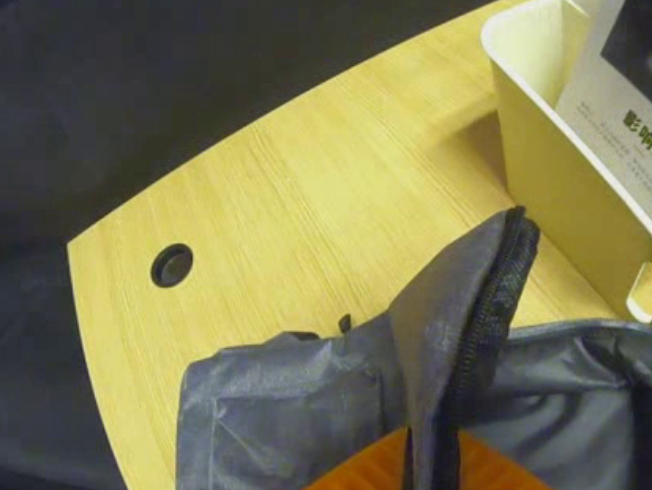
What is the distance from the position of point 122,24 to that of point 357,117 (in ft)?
0.941

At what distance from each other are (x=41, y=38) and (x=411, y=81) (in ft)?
1.366

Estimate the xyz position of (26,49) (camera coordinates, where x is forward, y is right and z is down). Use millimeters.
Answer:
(380, -292, -198)

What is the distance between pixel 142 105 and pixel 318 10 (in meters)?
0.222

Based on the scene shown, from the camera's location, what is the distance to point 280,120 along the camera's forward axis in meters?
0.598

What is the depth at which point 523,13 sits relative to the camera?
30.2 cm

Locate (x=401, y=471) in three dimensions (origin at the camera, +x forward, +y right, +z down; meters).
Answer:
(0.115, 0.017, 0.065)

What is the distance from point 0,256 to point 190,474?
41.4cm

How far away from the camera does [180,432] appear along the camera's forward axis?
387 mm

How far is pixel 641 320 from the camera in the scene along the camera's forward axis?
31.8cm

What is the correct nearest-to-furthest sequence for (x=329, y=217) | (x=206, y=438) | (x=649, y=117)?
(x=649, y=117), (x=206, y=438), (x=329, y=217)

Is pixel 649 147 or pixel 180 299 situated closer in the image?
pixel 649 147

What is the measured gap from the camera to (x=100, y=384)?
0.487 meters

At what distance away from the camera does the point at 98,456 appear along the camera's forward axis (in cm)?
62.7

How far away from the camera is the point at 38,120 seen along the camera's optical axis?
1.482 ft

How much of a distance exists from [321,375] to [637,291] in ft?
0.845

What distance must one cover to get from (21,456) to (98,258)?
0.432 meters

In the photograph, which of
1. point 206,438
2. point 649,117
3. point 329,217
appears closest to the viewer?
point 649,117

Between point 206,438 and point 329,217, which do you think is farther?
point 329,217

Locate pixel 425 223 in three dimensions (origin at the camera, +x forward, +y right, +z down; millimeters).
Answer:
(460, 92, -22)

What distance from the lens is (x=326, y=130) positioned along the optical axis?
1.857 ft

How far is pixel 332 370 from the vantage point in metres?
0.385

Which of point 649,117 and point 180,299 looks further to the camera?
point 180,299
